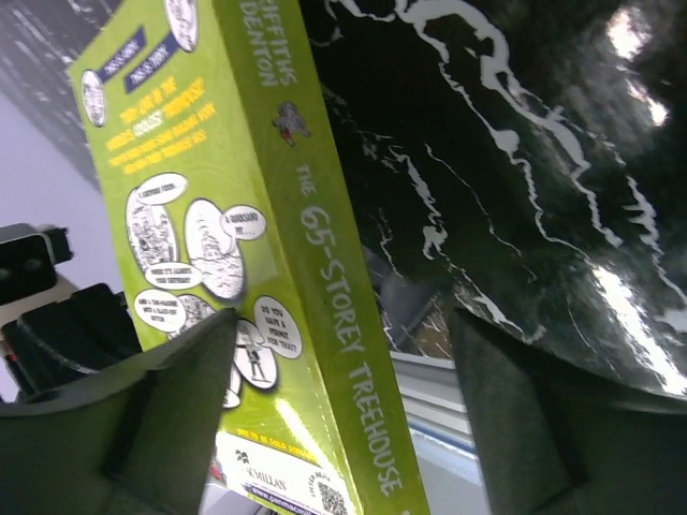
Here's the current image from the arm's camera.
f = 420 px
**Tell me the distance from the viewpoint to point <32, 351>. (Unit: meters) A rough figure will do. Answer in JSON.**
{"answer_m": 0.24}

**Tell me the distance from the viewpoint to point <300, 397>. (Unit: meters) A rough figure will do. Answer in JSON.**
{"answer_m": 0.13}

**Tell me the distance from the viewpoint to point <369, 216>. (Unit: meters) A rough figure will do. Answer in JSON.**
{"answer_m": 0.18}

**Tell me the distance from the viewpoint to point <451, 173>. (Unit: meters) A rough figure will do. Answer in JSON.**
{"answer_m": 0.13}

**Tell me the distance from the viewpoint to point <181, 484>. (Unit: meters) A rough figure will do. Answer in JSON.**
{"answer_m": 0.10}

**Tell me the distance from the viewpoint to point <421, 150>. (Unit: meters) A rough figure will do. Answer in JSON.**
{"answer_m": 0.14}

